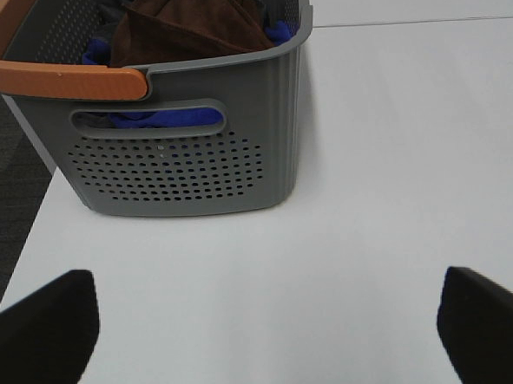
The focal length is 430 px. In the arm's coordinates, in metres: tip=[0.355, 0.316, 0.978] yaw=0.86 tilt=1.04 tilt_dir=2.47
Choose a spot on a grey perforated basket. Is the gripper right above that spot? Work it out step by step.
Grey perforated basket: at (188, 163)
Spot straight below the gripper: below the picture
Gap right in the picture ≈ -0.079 m
Gap up in the picture ≈ 0.205 m
Picture right, in the arm's axes = (cos(yaw), sin(yaw)) = (cos(0.86), sin(0.86)) = (0.652, 0.758)
Picture up, in the arm's axes = (-sin(yaw), cos(yaw)) = (-0.758, 0.652)
Move = gap right * picture right + gap up * picture up = -0.079 * (0.652, 0.758) + 0.205 * (-0.758, 0.652) = (-0.207, 0.074) m
Goal = tip + move = (0.355, 0.316) + (-0.207, 0.074) = (0.148, 0.390) m
Length of the move = sqrt((-0.207)^2 + 0.074^2) = 0.220 m
Lined up (within 0.02 m)? 0.220 >= 0.02, so no
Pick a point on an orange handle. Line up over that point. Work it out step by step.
Orange handle: at (67, 81)
Spot straight below the gripper: below the picture
Gap right in the picture ≈ -0.143 m
Gap up in the picture ≈ 0.196 m
Picture right, in the arm's axes = (cos(yaw), sin(yaw)) = (cos(0.86), sin(0.86)) = (0.652, 0.758)
Picture up, in the arm's axes = (-sin(yaw), cos(yaw)) = (-0.758, 0.652)
Move = gap right * picture right + gap up * picture up = -0.143 * (0.652, 0.758) + 0.196 * (-0.758, 0.652) = (-0.242, 0.019) m
Goal = tip + move = (0.355, 0.316) + (-0.242, 0.019) = (0.113, 0.335) m
Length of the move = sqrt((-0.242)^2 + 0.019^2) = 0.243 m
Lined up before moving (within 0.02 m)? 0.243 >= 0.02, so no
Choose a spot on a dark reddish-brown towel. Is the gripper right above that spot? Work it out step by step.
Dark reddish-brown towel: at (188, 30)
Spot straight below the gripper: below the picture
Gap right in the picture ≈ -0.085 m
Gap up in the picture ≈ 0.346 m
Picture right, in the arm's axes = (cos(yaw), sin(yaw)) = (cos(0.86), sin(0.86)) = (0.652, 0.758)
Picture up, in the arm's axes = (-sin(yaw), cos(yaw)) = (-0.758, 0.652)
Move = gap right * picture right + gap up * picture up = -0.085 * (0.652, 0.758) + 0.346 * (-0.758, 0.652) = (-0.318, 0.161) m
Goal = tip + move = (0.355, 0.316) + (-0.318, 0.161) = (0.037, 0.477) m
Length of the move = sqrt((-0.318)^2 + 0.161^2) = 0.356 m
Lined up (within 0.02 m)? 0.356 >= 0.02, so no
